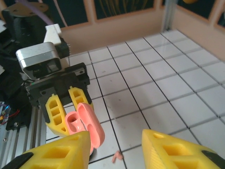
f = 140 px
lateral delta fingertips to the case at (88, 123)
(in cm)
left by 3.2
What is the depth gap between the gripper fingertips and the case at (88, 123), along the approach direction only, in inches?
2.5
